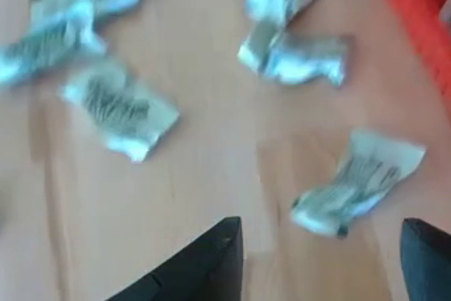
### From the jaws, how far left or right is the loose packet?
21 millimetres to the right

### How far does the hand need to go straight ahead to be even with the loose packet?
72 millimetres

